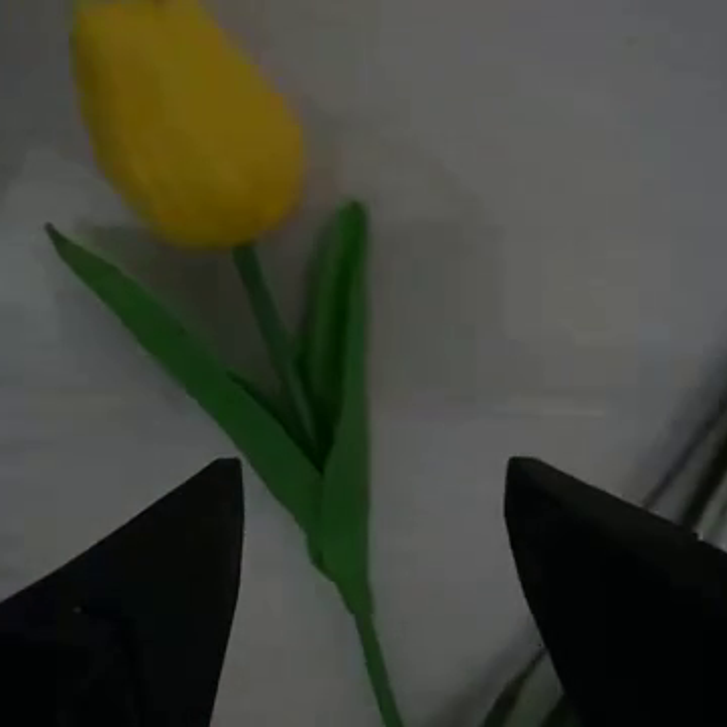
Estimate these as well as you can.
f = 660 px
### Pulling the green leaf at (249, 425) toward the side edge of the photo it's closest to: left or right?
Left

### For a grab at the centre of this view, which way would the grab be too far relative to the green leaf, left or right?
Right

